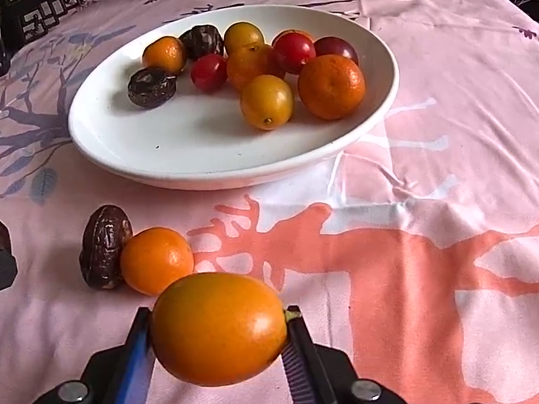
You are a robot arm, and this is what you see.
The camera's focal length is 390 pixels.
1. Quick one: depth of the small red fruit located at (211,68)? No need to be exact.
about 30 centimeters
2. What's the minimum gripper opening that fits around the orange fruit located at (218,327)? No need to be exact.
about 4 centimeters
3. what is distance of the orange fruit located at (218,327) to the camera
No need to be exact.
about 10 centimeters
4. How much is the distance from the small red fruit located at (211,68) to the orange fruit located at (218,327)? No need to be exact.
about 25 centimeters
